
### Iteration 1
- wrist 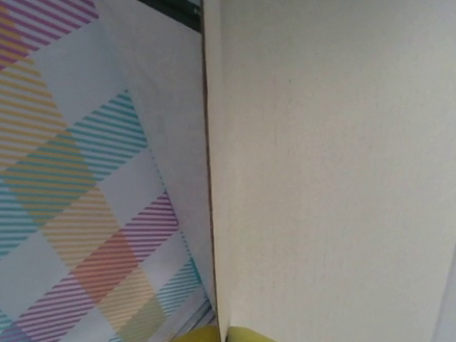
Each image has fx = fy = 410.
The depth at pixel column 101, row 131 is 48.4 cm.
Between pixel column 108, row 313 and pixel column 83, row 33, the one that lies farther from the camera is pixel column 108, row 313.
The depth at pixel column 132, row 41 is 40.8 cm.

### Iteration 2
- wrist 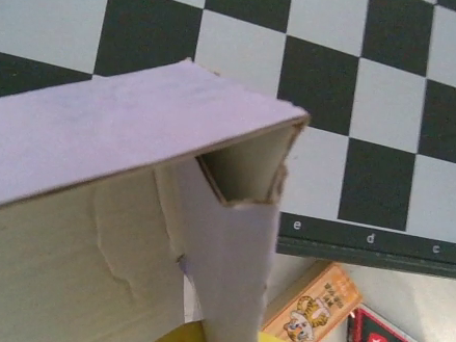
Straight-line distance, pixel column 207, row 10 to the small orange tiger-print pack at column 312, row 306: 15.5 cm.
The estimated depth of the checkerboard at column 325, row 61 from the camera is 19.7 cm.

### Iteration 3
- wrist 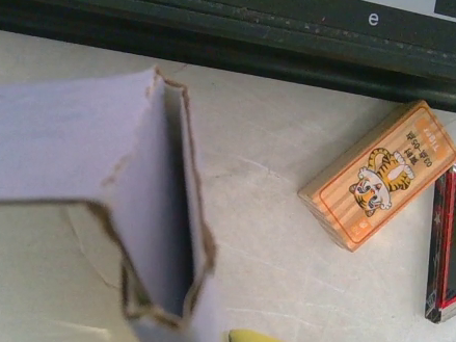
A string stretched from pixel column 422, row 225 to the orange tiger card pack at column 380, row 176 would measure 4.0 cm.
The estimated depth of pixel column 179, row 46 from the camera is 15.0 cm.
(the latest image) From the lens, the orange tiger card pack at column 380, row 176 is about 15.9 cm away.

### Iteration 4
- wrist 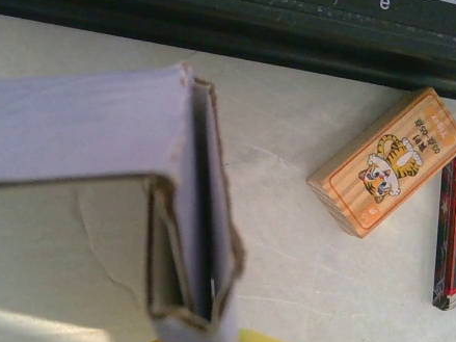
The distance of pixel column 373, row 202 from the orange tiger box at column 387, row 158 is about 1.8 cm.
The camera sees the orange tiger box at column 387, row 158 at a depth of 16.0 cm.
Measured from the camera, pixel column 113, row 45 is 15.3 cm away.
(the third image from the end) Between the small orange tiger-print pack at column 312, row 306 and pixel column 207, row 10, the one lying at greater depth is the small orange tiger-print pack at column 312, row 306.
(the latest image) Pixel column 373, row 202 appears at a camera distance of 15.9 cm.
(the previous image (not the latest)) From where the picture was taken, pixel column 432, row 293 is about 17.7 cm away.
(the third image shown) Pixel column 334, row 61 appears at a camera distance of 15.7 cm.
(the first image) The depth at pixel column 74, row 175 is 47.6 cm.
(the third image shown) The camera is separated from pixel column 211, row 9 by 11.8 cm.
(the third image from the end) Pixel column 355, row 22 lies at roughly 20.3 cm from the camera.
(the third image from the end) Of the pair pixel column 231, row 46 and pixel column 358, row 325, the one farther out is pixel column 358, row 325.
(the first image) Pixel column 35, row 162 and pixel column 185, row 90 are 18.3 cm apart.
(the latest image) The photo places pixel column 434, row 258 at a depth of 18.1 cm.
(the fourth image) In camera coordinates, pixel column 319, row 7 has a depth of 12.5 cm.
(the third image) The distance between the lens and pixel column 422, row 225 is 17.9 cm.
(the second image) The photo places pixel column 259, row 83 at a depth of 18.6 cm.
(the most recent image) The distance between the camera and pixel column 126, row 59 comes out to 15.4 cm.
